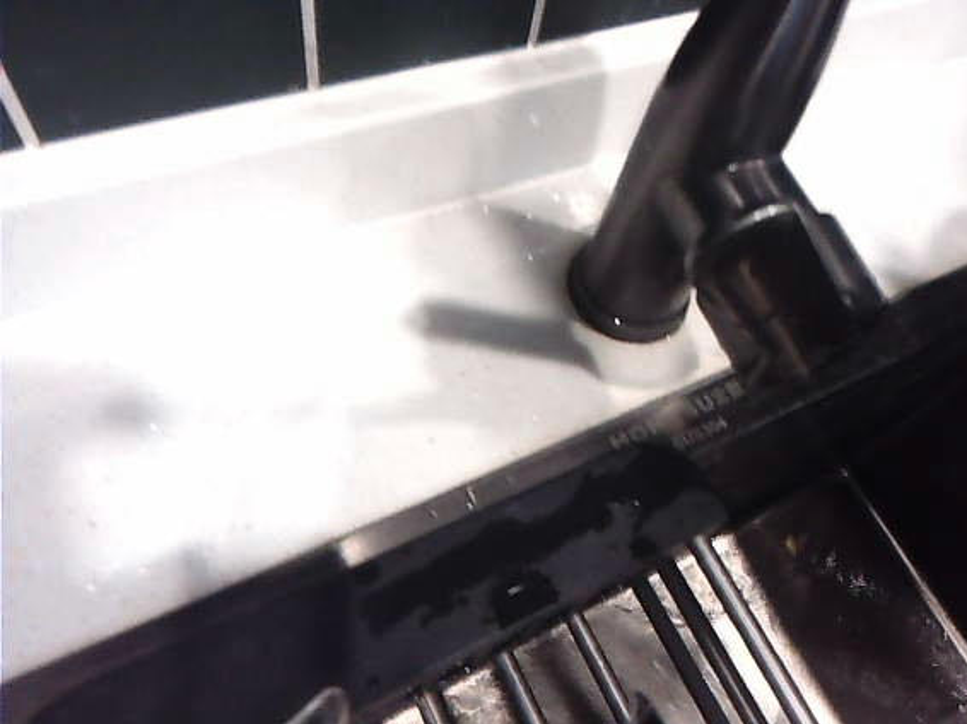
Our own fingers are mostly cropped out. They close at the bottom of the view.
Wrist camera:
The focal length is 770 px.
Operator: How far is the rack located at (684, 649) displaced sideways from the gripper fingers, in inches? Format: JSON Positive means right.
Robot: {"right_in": 2.2}
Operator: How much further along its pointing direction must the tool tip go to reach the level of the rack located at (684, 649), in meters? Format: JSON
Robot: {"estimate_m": 0.160}
